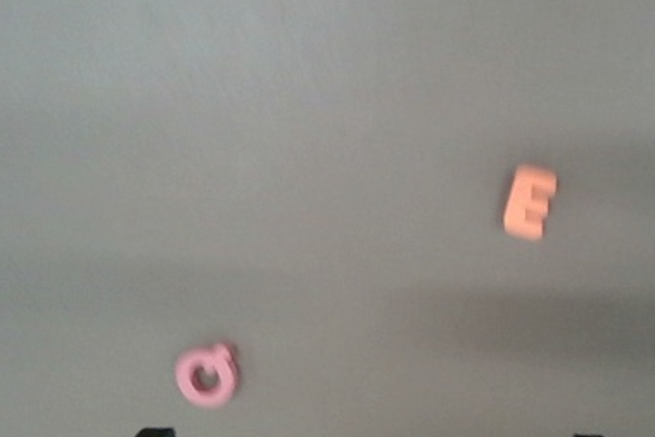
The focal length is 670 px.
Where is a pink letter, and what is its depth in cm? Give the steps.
Location: (204, 373)
Edge pixels: (175, 374), (239, 374)
Size in pixels = 239 - 175 = 64 px
Actual size: about 3.6 cm
Distance = focal length * actual size / size in pixels = 670 * 3.6 / 64 = 37.7 cm
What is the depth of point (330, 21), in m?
0.34
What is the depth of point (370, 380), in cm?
37.3
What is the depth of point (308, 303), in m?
0.37
